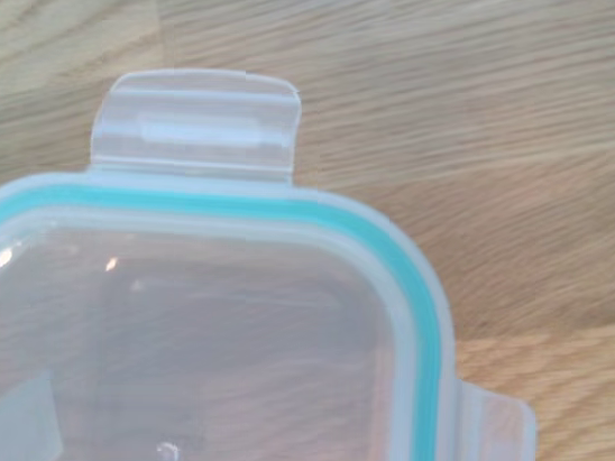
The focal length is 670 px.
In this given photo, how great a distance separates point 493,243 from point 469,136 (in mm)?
34

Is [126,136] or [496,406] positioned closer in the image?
[496,406]

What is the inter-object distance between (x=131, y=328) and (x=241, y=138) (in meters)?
0.07

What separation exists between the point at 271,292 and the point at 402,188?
5.3 centimetres

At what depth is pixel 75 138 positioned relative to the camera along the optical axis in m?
0.23

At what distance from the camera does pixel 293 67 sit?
8.63 inches

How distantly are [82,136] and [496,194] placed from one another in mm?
138

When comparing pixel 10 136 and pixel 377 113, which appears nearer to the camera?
pixel 377 113

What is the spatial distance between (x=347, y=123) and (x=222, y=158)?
0.138 ft

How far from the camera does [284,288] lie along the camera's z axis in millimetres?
215

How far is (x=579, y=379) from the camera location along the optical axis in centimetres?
20.0

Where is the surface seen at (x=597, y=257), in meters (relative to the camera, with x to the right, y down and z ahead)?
(0.087, 0.008, 0.201)

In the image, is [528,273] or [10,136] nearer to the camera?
[528,273]

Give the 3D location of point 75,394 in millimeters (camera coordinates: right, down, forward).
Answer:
(-75, 53, 223)

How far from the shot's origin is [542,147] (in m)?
0.20

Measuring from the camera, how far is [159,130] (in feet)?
0.73

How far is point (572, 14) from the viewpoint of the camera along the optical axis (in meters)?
0.20

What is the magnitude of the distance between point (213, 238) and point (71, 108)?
0.222ft

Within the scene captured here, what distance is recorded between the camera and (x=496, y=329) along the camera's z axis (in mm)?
205

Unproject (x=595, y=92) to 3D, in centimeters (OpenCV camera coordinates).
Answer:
(8.8, -4.2, 20.3)

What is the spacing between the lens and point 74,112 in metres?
0.23
